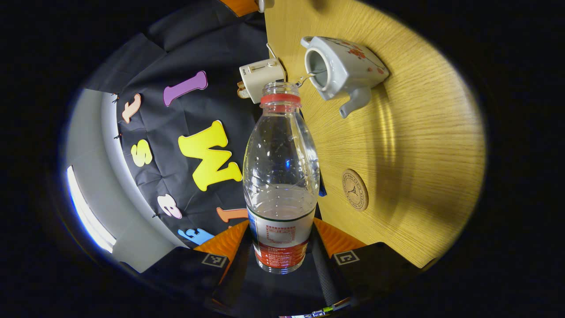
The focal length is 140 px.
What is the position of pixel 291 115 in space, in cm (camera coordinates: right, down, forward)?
(0.7, -3.6, 9.4)

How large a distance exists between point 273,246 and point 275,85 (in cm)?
14.6

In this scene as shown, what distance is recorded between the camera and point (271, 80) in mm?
381

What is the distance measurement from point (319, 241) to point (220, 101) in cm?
68.4

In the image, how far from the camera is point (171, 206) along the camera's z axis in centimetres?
68.1

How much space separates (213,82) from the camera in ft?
1.715

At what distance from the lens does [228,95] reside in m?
0.553

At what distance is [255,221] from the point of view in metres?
0.097

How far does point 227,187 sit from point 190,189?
9.88 inches

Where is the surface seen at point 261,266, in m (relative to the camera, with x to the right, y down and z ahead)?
(-0.024, 0.140, 0.118)

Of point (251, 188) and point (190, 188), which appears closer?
point (251, 188)

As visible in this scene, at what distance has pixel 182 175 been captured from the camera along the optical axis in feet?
2.072

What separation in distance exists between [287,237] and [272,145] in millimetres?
79

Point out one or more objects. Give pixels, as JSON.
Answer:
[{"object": "teapot", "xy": [342, 66]}]

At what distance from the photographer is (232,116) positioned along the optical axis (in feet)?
1.876

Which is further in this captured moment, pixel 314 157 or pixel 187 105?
pixel 187 105

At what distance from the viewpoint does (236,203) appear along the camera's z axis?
0.648 metres

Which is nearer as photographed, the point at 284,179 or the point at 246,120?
the point at 284,179
